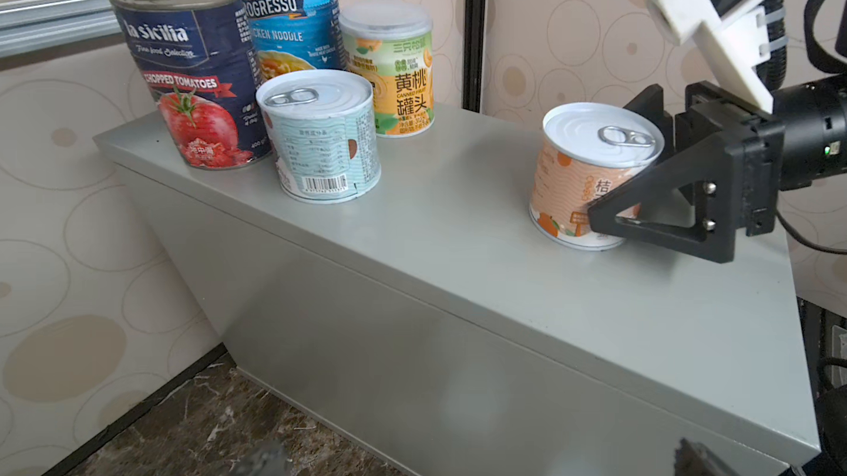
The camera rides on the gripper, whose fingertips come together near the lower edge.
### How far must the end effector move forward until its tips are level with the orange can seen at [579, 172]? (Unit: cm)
15.9

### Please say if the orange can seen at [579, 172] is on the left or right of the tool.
right

